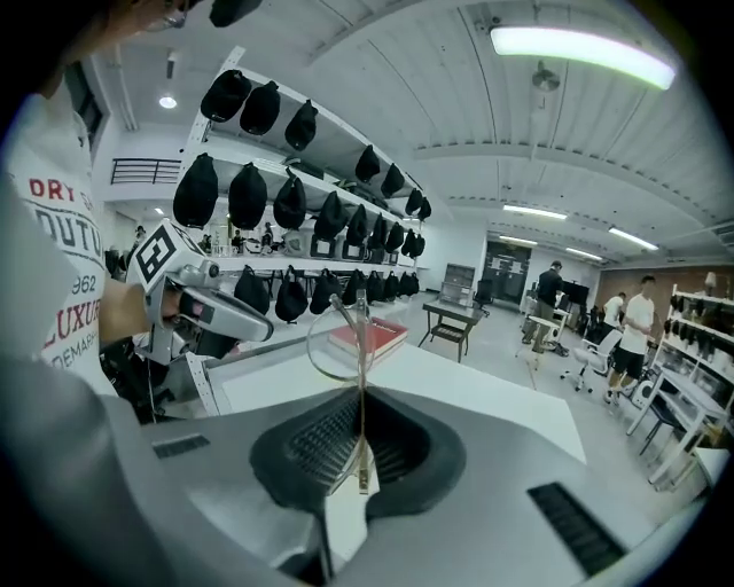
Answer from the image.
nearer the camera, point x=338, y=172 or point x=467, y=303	point x=338, y=172
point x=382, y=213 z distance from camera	1.2 metres
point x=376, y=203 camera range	1.4 metres
